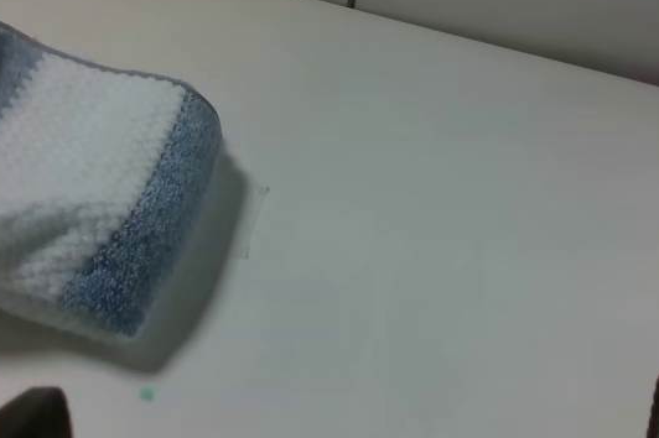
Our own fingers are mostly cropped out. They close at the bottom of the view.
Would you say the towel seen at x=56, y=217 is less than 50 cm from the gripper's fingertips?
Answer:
yep
